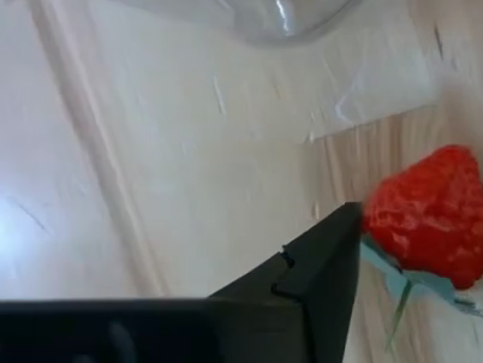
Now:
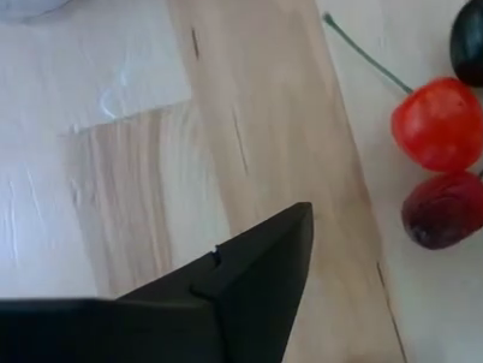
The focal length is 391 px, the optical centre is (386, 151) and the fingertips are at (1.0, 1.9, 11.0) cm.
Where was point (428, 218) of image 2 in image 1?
out of view
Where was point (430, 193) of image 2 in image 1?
out of view
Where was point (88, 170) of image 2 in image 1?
[326, 181]
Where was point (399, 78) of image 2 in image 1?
out of view
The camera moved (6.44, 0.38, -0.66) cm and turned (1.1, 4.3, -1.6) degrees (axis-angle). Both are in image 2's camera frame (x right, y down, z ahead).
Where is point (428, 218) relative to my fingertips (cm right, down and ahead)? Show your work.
In image 1: out of view, so can't triangulate
Depth ≈ 10.3 cm
Right of the camera = (x - centre x) · depth / focal length = (428 - 386) · 10.3 / 391 = 1.1 cm
Down from the camera = (y - centre y) · depth / focal length = (218 - 151) · 10.3 / 391 = 1.8 cm
From the fingertips = (right, down, depth) - fingertips = (1.1, 1.8, 10.3) - (1.0, 1.9, 11.0) = (0.1, -0.1, -0.7) cm
Between the fingers? yes
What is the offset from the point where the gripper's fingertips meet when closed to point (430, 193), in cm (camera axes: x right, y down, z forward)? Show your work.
In image 1: out of view, so can't triangulate
Depth ≈ 10.4 cm
Right of the camera = (x - centre x) · depth / focal length = (430 - 386) · 10.4 / 391 = 1.2 cm
Down from the camera = (y - centre y) · depth / focal length = (193 - 151) · 10.4 / 391 = 1.1 cm
From the fingertips = (right, down, depth) - fingertips = (1.2, 1.1, 10.4) - (1.0, 1.9, 11.0) = (0.2, -0.8, -0.6) cm
Between the fingers? yes
